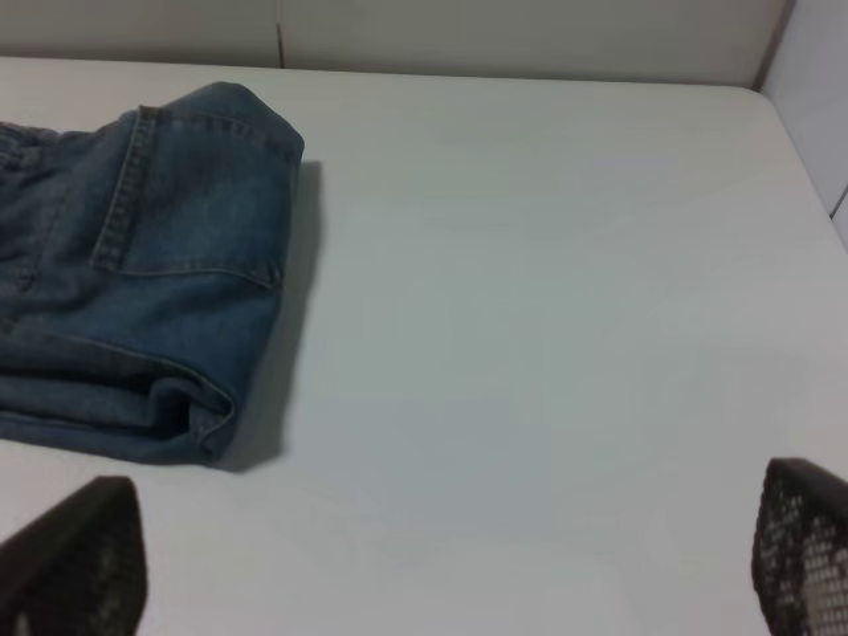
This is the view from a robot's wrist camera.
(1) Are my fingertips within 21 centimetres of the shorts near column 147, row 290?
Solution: no
